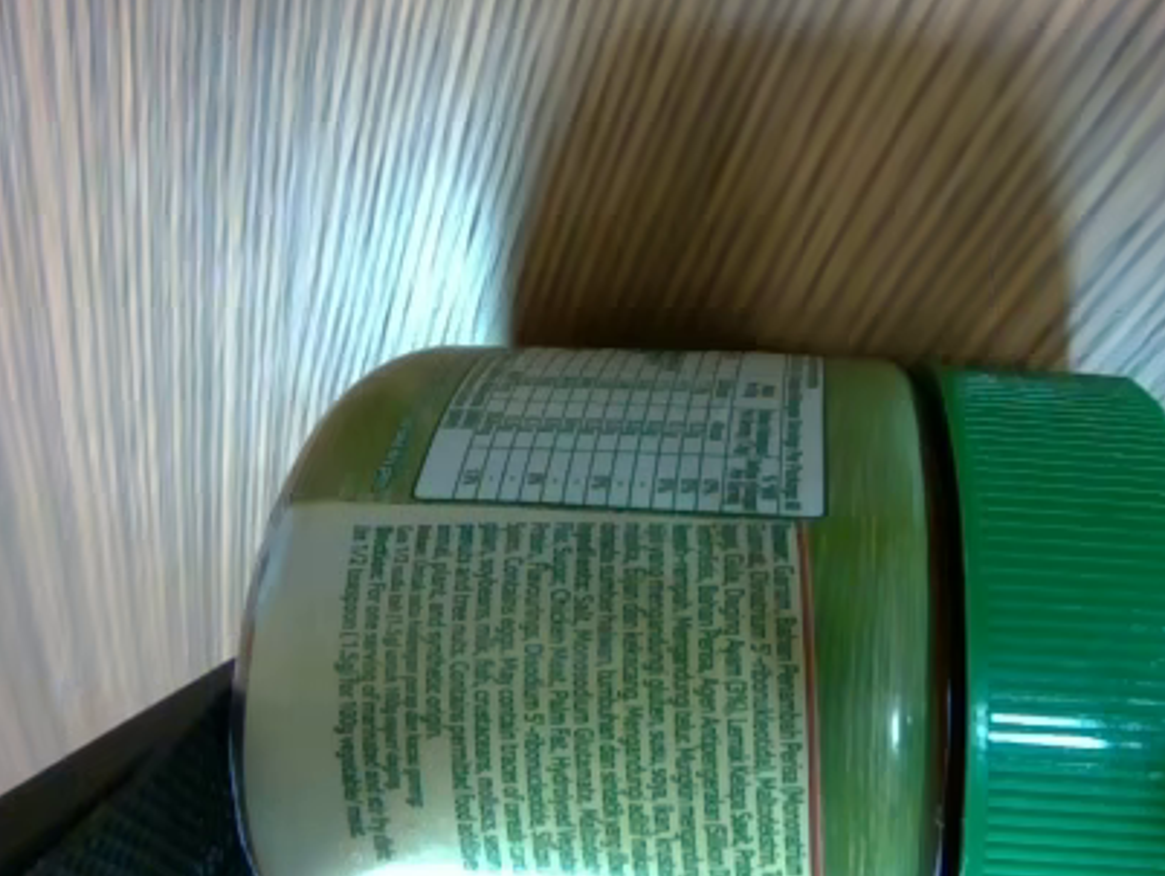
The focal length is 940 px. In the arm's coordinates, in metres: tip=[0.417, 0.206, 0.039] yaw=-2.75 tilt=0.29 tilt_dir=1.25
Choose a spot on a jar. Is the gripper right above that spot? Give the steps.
Jar: pixel (720, 616)
Spot straight below the gripper: (767, 405)
Gap right in the picture ≈ 0.003 m
Gap up in the picture ≈ 0.023 m (as if seen from straight overhead; perspective puts the point's pixel below the landing spot)
Picture right, in the arm's axes = (cos(yaw), sin(yaw)) = (cos(-2.75), sin(-2.75)) = (-0.924, -0.382)
Picture up, in the arm's axes = (-sin(yaw), cos(yaw)) = (0.382, -0.924)
Move = gap right * picture right + gap up * picture up = 0.003 * (-0.924, -0.382) + 0.023 * (0.382, -0.924) = (0.006, -0.022) m
Target = tip + move = (0.417, 0.206) + (0.006, -0.022) = (0.423, 0.184) m
Distance to move = sqrt(0.006^2 + (-0.022)^2) = 0.023 m
Lined up (within 0.02 m)? 0.023 >= 0.02, so no
